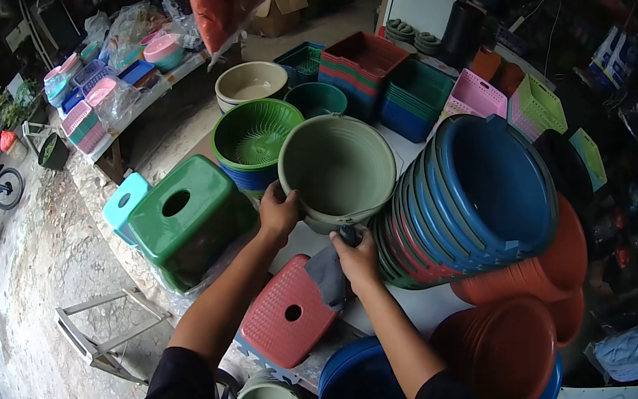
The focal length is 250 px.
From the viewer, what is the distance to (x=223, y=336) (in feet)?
0.981

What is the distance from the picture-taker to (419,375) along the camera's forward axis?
28.4 centimetres

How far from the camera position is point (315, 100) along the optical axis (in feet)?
3.621

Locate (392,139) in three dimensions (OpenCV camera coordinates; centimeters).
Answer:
(37.1, -30.7, 123.3)

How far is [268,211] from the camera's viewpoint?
0.445m

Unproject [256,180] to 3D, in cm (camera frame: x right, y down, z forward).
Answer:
(-20.2, -6.3, 81.1)

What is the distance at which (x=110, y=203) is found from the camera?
2.433 ft

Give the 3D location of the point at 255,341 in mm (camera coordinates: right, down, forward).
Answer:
(-151, 331, 517)

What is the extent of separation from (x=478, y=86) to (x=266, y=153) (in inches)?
41.64

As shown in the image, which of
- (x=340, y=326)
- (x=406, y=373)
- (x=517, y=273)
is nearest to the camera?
(x=406, y=373)

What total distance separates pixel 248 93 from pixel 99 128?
114.1 cm

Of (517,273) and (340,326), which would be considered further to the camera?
(340,326)

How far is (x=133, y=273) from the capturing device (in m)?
1.245

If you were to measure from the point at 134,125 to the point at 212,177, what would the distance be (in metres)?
1.861

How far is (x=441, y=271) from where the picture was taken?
458 mm

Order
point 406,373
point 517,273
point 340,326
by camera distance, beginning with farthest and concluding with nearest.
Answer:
1. point 340,326
2. point 517,273
3. point 406,373

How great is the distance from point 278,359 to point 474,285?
598 mm

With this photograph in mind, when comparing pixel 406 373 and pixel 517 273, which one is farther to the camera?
pixel 517 273

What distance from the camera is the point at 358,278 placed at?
387mm

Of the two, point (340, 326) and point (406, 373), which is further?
point (340, 326)

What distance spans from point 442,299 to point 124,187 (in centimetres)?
132.8

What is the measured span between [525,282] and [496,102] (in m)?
0.966

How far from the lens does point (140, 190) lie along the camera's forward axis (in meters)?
0.780
